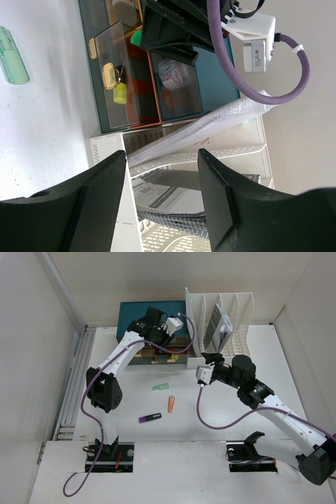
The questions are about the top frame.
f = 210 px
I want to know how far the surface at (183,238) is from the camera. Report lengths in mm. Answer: 554 mm
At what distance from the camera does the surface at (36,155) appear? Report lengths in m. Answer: 0.319 m
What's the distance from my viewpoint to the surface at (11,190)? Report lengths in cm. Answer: 28.6 cm
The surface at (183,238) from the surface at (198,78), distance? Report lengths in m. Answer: 0.446 m
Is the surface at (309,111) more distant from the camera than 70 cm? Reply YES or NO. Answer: NO
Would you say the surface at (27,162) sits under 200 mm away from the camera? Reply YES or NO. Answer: NO
